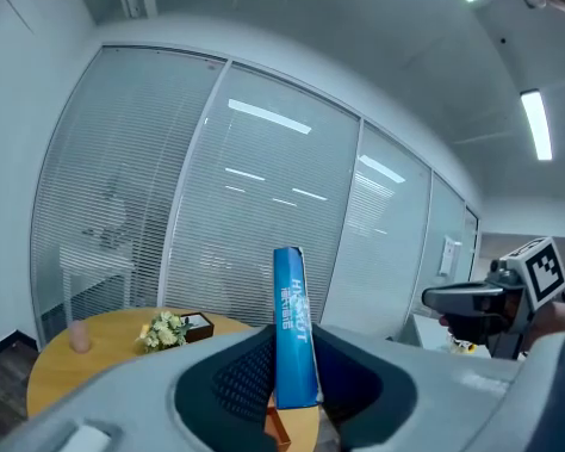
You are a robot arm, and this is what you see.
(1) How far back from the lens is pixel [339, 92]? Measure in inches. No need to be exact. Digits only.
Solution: 50
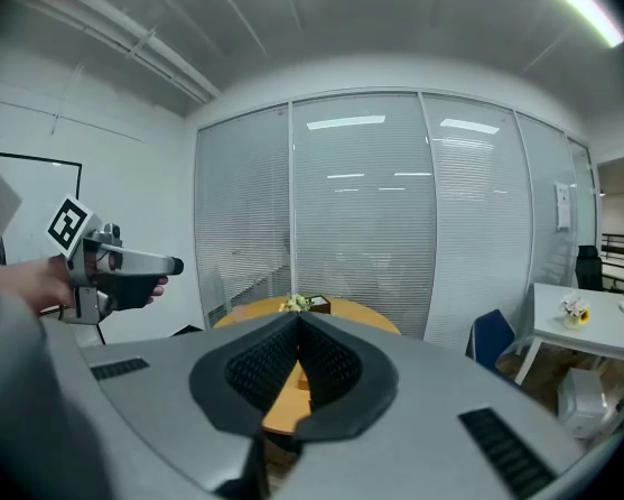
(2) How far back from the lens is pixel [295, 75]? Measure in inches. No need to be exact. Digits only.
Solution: 42
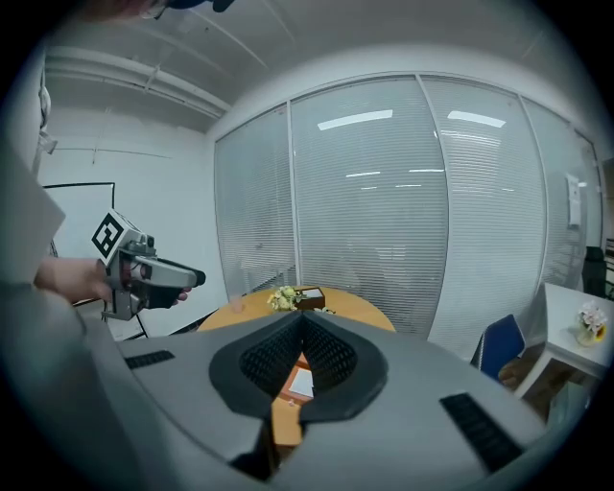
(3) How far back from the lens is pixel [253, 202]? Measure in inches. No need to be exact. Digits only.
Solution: 51
